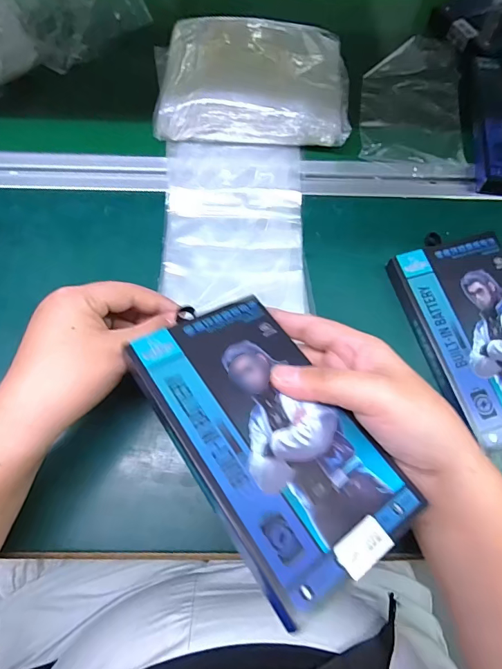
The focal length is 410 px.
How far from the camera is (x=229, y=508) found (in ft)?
0.65

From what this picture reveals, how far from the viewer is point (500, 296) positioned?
33.1 centimetres

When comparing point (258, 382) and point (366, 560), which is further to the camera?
point (258, 382)

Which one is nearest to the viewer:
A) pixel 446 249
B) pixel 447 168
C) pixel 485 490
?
pixel 485 490

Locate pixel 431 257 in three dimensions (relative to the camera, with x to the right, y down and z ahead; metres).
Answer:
(0.149, -0.064, 0.342)

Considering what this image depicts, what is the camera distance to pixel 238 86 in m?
0.38

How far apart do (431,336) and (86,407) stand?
0.827 ft

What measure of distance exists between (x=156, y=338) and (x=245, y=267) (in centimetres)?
12.9

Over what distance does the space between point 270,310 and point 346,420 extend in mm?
88

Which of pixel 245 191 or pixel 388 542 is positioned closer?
pixel 388 542

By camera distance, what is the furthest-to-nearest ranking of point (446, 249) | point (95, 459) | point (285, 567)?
point (446, 249) > point (95, 459) > point (285, 567)

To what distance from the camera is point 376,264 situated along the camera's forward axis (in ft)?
1.19

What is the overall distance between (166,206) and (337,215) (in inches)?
6.04

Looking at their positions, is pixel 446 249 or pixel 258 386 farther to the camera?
pixel 446 249

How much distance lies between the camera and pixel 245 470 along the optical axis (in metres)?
0.21

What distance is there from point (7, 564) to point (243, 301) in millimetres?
331

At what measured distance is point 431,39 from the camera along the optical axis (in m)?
0.46

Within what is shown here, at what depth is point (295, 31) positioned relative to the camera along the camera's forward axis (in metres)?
0.40

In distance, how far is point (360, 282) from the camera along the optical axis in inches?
14.08

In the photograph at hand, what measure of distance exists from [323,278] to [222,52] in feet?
0.77

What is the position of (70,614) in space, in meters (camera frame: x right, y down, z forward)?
(-0.156, 0.242, 0.357)

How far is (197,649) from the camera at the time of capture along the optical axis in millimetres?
275

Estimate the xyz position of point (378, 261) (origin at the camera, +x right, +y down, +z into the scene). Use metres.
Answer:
(0.113, -0.064, 0.365)
